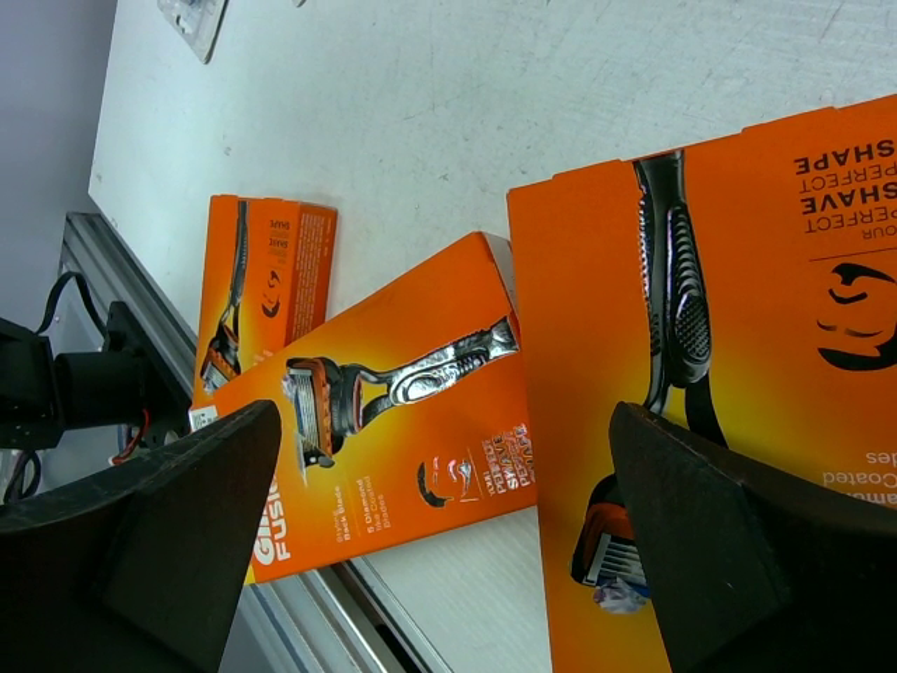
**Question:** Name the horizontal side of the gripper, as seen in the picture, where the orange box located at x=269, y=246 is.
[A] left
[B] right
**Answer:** A

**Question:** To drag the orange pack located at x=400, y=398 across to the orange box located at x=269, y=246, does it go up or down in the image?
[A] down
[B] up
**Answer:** B

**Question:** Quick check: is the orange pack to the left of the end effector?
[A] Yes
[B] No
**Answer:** A

